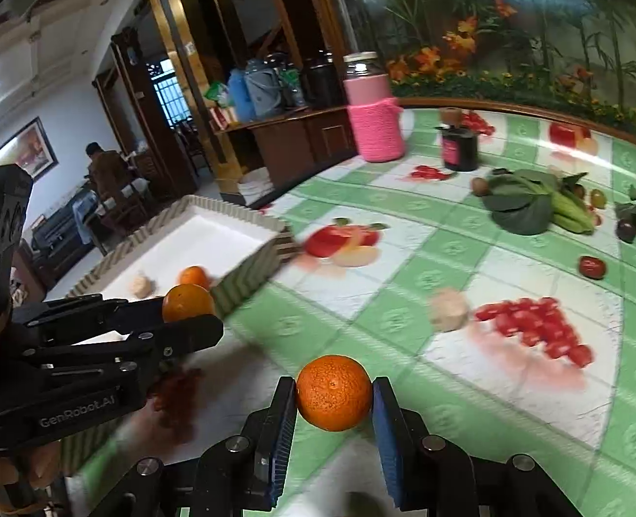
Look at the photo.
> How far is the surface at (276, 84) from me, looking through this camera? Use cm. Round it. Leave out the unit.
141
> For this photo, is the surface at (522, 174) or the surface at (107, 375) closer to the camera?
surface at (107, 375)
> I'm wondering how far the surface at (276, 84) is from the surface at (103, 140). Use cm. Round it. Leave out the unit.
410
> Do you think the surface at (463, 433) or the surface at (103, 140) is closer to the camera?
surface at (463, 433)
